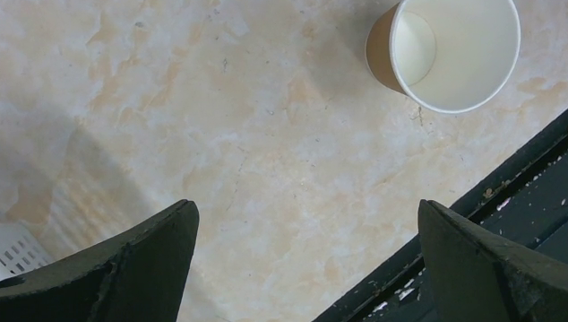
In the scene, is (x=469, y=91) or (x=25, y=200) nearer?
(x=469, y=91)

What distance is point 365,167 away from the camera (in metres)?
0.342

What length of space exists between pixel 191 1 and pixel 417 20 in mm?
184

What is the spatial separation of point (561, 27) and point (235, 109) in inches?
11.91

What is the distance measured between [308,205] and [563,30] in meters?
0.282

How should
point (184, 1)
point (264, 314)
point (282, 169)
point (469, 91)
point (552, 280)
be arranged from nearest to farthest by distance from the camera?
point (552, 280), point (469, 91), point (184, 1), point (282, 169), point (264, 314)

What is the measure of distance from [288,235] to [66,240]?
0.601 ft

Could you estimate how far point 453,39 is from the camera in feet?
0.985

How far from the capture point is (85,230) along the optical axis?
1.070 ft

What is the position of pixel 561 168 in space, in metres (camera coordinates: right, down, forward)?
(0.273, 0.007, 0.362)

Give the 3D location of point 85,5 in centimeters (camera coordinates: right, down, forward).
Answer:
(-14.5, -11.4, 29.1)

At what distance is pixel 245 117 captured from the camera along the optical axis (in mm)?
321

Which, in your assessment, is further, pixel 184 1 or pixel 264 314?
pixel 264 314

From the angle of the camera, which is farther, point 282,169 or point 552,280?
point 282,169

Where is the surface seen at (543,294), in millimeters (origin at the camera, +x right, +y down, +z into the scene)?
(48, 25, 68)

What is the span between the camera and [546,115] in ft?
1.151

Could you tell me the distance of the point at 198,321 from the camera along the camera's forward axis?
355mm

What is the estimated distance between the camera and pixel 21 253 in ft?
0.899

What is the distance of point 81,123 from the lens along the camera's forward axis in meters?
0.308

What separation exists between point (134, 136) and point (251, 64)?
0.358ft

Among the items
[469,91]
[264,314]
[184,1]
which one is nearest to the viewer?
[469,91]

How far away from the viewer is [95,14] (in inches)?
11.52

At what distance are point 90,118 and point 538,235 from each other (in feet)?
1.401
